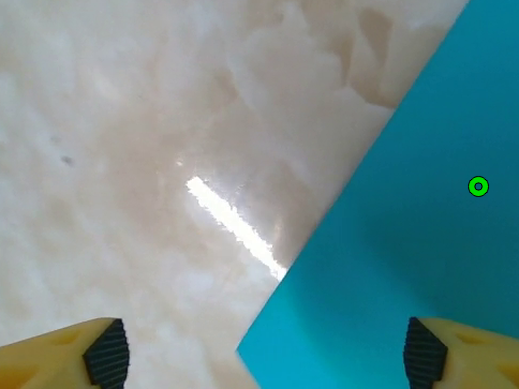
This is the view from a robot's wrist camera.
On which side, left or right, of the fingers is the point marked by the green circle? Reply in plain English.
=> From the hand's current position, the point marked by the green circle is to the right.
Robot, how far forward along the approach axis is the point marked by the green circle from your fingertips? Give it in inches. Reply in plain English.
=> The approach-axis offset between the TCP and the point marked by the green circle is 1.1 in.
